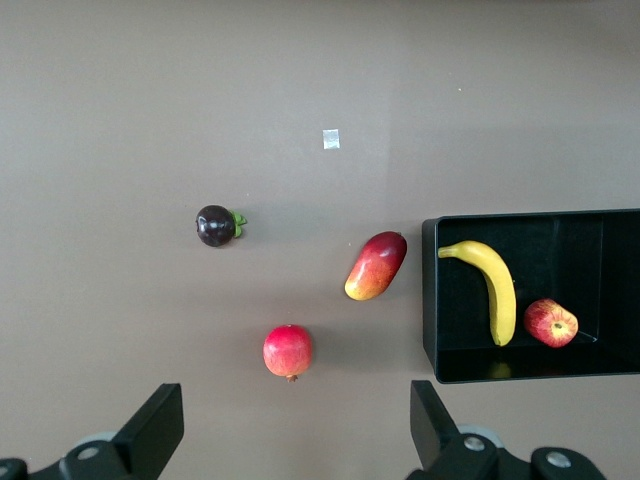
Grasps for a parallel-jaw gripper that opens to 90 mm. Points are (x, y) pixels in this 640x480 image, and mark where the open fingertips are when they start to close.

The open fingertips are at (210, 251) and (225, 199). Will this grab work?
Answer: Yes

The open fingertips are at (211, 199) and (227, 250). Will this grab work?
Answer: Yes

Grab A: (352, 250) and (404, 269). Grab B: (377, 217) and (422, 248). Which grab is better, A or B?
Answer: A

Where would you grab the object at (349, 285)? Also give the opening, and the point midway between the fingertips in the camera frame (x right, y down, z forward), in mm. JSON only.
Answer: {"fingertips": [[352, 253], [398, 277]], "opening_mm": 83, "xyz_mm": [82, 33, 607]}

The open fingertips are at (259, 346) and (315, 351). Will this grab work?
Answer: Yes

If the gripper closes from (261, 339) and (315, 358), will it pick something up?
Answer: Yes

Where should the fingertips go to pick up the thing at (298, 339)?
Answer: [[259, 345], [316, 354]]

